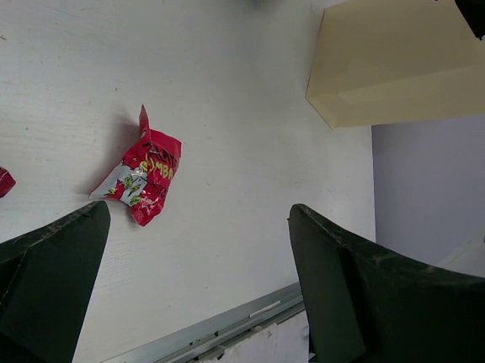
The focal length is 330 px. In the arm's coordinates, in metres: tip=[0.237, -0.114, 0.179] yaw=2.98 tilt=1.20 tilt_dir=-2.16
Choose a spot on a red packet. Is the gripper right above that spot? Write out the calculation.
Red packet: at (140, 181)
Spot straight below the gripper: (53, 210)
Offset right in the image ≈ 0.063 m
Offset up in the image ≈ 0.025 m
Image right, in the arm's axes = (cos(yaw), sin(yaw)) = (cos(2.98), sin(2.98)) = (-0.987, 0.161)
Image up, in the arm's axes = (-sin(yaw), cos(yaw)) = (-0.161, -0.987)
Move = offset right * image right + offset up * image up = 0.063 * (-0.987, 0.161) + 0.025 * (-0.161, -0.987) = (-0.066, -0.015) m
Goal = tip + move = (0.237, -0.114) + (-0.066, -0.015) = (0.171, -0.129) m
Distance to move = sqrt((-0.066)^2 + (-0.015)^2) = 0.068 m
Lined up (within 0.02 m)? 0.068 >= 0.02, so no
